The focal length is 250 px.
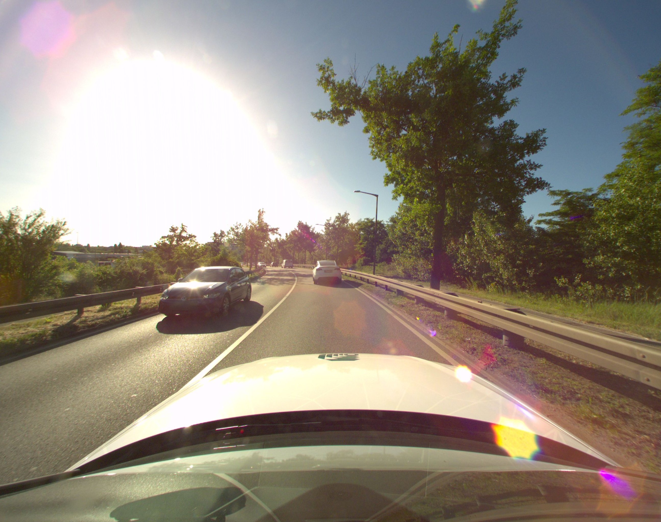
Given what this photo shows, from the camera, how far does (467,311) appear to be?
4.70 meters

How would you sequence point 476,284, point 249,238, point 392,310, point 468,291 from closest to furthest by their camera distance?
point 392,310 < point 468,291 < point 476,284 < point 249,238

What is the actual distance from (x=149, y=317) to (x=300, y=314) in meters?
4.25

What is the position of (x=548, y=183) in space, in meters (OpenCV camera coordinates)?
(5.02, -1.78, 5.81)

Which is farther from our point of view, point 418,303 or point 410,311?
point 418,303

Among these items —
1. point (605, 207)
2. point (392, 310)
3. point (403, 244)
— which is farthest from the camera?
point (403, 244)

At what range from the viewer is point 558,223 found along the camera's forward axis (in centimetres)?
1560

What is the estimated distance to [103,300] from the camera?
659 centimetres

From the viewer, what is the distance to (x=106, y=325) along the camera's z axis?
6015mm

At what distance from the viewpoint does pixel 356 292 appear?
1168cm

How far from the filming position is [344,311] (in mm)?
7333

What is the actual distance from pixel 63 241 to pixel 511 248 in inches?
831

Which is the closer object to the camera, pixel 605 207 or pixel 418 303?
pixel 418 303

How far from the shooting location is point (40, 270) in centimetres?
866

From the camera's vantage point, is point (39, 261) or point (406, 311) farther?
point (39, 261)

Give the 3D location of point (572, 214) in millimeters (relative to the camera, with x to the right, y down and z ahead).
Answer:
(13193, -2459, 13721)

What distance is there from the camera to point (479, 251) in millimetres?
13930

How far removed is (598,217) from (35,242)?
19.9 meters

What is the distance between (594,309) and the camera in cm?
723

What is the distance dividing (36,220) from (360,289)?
42.7 feet

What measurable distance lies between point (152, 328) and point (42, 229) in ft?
24.8

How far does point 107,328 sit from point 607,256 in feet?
53.5

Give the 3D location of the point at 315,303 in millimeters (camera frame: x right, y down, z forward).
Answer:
(-685, 1538, 8802)
